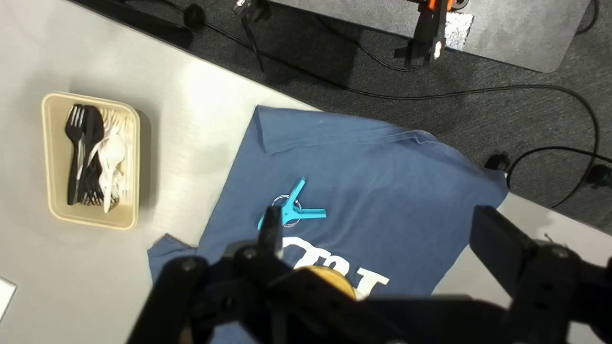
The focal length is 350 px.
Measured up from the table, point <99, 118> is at 2.2 cm.
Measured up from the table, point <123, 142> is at 1.8 cm.
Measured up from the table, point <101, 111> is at 1.6 cm.
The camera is 57.7 cm above the table.
